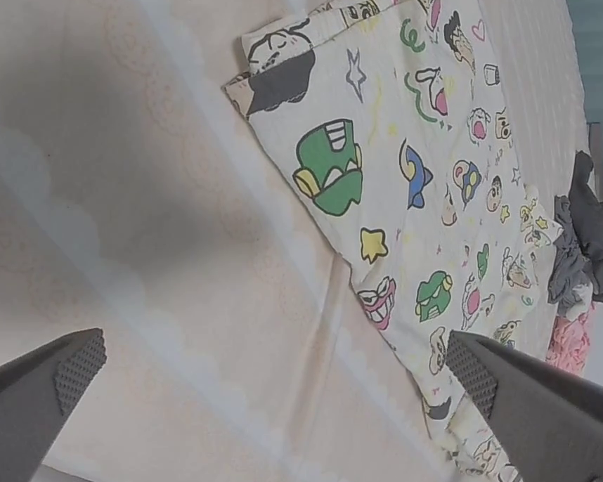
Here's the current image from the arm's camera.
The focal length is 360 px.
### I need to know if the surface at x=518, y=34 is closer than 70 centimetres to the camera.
Yes

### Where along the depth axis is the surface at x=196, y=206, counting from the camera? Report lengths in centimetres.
15

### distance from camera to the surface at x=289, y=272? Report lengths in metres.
0.19

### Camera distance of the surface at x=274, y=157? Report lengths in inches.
7

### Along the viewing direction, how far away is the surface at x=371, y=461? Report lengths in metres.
0.30

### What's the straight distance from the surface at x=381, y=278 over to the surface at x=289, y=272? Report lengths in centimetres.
6

